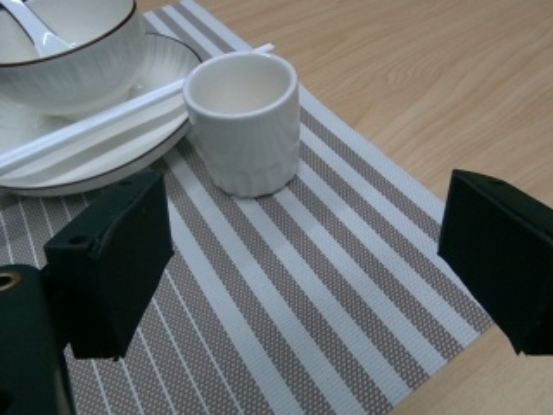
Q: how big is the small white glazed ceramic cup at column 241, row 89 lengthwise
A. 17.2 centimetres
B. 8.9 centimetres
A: B.
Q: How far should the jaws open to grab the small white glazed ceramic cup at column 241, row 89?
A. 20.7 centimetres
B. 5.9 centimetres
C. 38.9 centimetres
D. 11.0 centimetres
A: B.
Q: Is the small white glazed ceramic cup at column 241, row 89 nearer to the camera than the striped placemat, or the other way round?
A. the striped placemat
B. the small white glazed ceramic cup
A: A.
